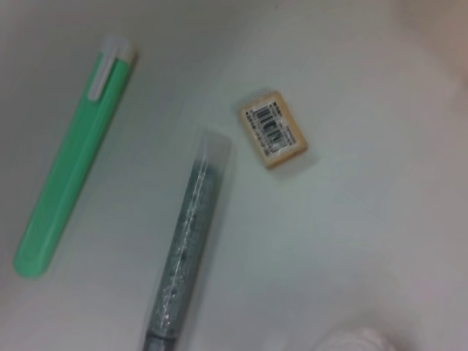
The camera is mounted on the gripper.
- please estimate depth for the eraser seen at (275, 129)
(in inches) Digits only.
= 8.3
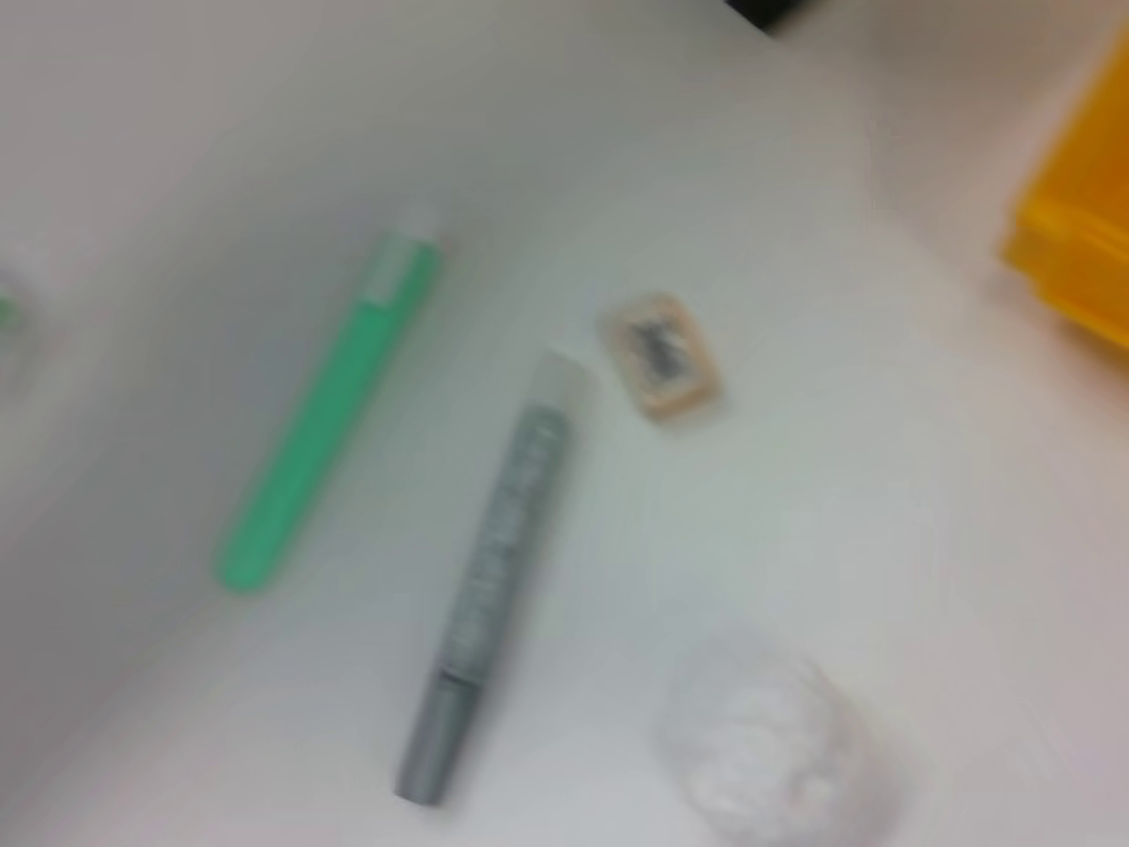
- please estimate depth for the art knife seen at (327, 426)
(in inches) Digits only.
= 12.3
